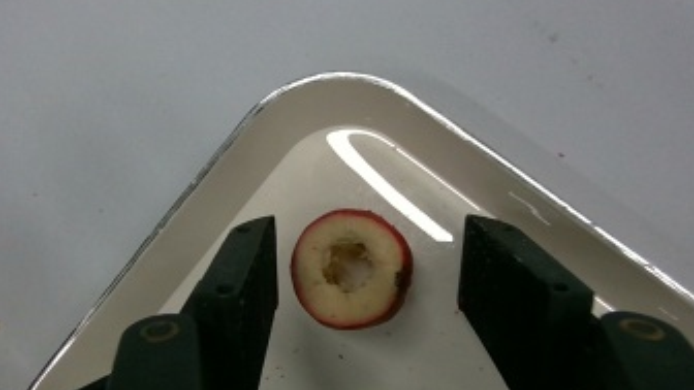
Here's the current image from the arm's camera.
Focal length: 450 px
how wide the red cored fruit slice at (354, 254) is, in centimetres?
2.8
